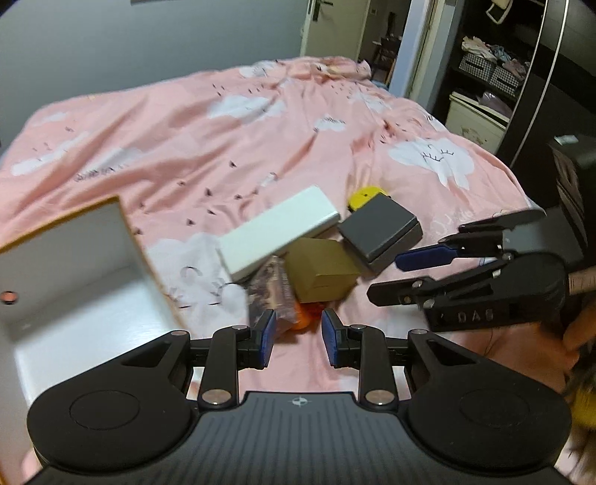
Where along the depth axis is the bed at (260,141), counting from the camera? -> That's 53.2 cm.
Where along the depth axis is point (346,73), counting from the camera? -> That's 106.4 cm.
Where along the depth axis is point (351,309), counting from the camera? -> That's 29.6 cm.
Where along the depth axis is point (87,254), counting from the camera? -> That's 24.0 cm.
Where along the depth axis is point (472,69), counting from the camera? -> That's 143.6 cm.
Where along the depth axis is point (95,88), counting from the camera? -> That's 116.5 cm.
